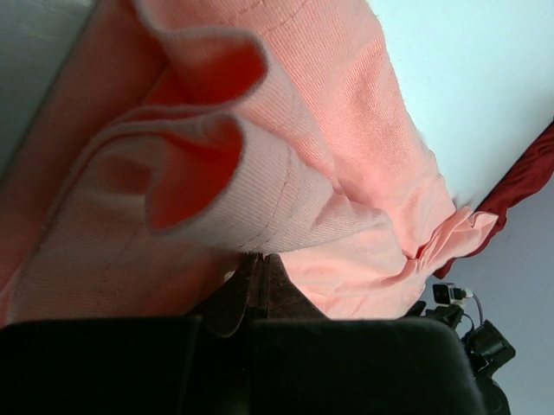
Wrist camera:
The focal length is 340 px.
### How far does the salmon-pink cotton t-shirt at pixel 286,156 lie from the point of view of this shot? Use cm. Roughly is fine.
Somewhere near 10cm.

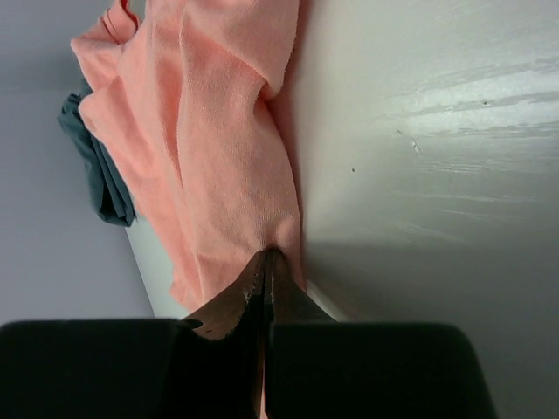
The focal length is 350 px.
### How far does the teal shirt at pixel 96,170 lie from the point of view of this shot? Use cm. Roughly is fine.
Somewhere near 48cm.

